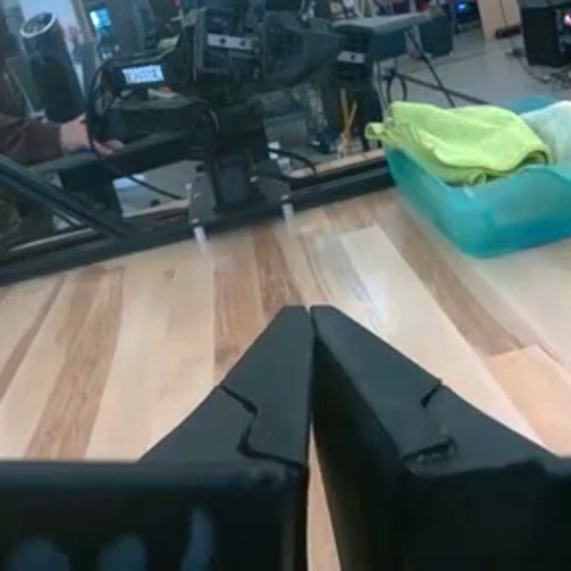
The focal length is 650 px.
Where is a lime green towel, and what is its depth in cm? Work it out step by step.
Pixel: (473, 145)
Opposite edges: (381, 141), (549, 149)
Span in the image = sqrt((549 - 381)^2 + (149 - 141)^2) = 168 px
Physical span ≈ 16.2 cm
Distance = focal length * physical span / span in the image = 650 * 16.2 / 168 = 62.7 cm
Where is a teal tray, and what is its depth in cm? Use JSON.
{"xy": [548, 204], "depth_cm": 51.7}
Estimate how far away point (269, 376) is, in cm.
7.8
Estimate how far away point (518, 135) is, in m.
0.612
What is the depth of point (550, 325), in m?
0.425
